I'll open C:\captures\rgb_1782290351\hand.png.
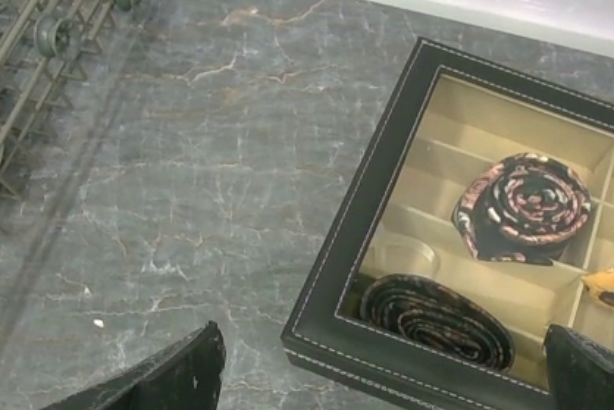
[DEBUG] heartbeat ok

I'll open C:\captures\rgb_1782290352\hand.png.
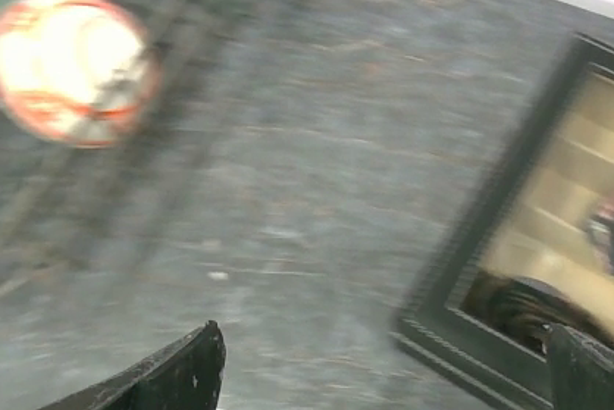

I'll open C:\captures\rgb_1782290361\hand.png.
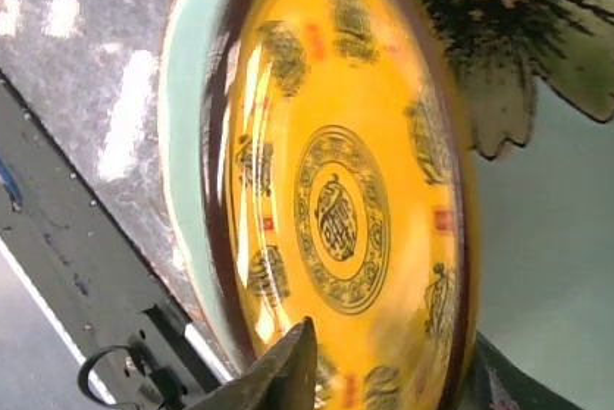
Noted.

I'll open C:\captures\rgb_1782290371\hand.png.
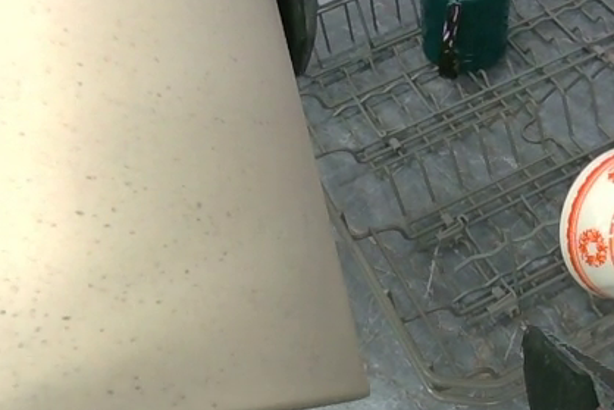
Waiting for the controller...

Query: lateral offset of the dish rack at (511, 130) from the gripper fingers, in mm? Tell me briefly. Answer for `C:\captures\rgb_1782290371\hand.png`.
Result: My estimate is 120 mm to the right.
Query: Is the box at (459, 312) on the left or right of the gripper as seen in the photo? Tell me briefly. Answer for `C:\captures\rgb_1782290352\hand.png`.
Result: right
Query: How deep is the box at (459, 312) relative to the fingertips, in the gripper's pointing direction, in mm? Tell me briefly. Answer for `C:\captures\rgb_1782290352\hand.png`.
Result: 111 mm more.
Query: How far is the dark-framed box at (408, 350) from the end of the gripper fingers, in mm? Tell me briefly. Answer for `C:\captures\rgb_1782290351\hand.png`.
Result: Around 187 mm, I'd say.
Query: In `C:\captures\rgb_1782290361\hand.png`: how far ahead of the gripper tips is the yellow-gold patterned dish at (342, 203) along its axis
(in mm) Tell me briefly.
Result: I'd say 43 mm.
